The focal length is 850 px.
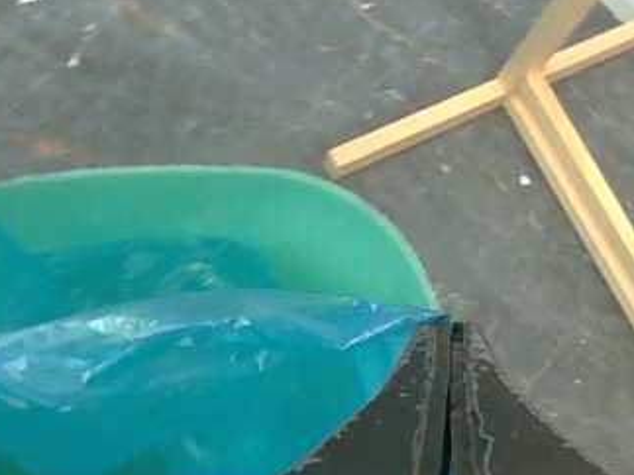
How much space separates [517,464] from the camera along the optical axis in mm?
81

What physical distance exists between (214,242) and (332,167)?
258 mm

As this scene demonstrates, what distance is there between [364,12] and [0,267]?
37.9 cm

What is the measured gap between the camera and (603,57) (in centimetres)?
57.7

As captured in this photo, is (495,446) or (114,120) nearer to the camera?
(495,446)

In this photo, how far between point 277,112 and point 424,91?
99 millimetres

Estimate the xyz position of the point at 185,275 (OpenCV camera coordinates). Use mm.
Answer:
(-39, 12, 274)

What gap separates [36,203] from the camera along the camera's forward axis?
251mm

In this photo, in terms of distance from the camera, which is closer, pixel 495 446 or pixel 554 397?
pixel 495 446

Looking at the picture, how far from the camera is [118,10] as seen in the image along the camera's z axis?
21.53 inches

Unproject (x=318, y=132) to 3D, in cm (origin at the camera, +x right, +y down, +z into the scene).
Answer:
(0.4, -6.6, 54.2)

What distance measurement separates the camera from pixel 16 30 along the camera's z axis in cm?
53.4

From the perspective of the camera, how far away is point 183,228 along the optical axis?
26.5 cm

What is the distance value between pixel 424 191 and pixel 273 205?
0.29 m

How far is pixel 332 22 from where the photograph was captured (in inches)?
22.22

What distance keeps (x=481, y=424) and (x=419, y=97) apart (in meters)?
0.48

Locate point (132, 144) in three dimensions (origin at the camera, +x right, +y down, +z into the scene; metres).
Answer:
(-0.105, -0.055, 0.524)

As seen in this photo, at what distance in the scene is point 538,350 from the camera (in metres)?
0.52

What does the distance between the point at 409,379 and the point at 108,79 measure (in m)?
0.46

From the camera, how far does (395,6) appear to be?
0.57 metres
